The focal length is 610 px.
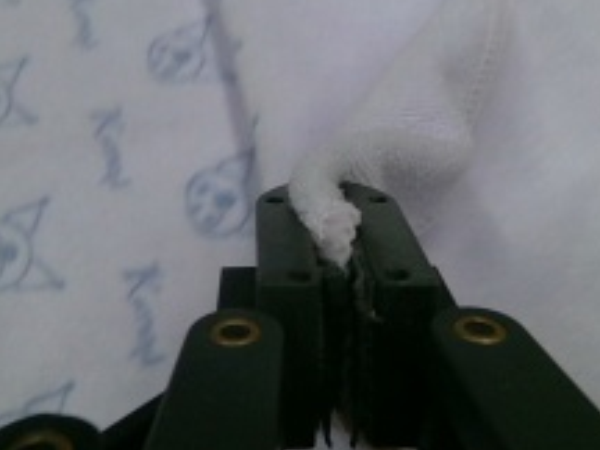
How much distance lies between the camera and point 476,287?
0.160 metres

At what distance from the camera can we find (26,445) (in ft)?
0.189

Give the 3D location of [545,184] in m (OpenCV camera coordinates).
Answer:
(0.068, -0.011, 0.170)

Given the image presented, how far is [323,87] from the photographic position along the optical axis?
7.03 inches

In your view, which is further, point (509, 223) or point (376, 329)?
point (509, 223)

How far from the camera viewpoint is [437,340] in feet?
0.234

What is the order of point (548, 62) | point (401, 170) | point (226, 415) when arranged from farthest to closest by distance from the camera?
point (548, 62)
point (401, 170)
point (226, 415)

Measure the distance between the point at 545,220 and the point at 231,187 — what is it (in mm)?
88

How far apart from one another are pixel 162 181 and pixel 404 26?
0.286ft

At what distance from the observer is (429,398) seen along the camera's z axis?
77mm

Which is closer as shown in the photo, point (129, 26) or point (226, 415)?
point (226, 415)

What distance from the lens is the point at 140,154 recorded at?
183 mm

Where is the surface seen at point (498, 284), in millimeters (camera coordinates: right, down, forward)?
(51, 15, 159)

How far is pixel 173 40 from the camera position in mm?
197

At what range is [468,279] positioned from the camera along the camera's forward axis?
161mm

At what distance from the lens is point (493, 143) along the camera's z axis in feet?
0.569

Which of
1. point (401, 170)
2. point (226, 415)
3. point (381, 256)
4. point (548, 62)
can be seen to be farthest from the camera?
point (548, 62)

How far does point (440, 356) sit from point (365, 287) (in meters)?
0.015

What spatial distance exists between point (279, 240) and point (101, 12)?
15.1 centimetres

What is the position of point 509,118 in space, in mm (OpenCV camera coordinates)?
(61, -31, 176)

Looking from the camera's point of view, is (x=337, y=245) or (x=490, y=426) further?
(x=337, y=245)

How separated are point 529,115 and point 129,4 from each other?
13.6cm
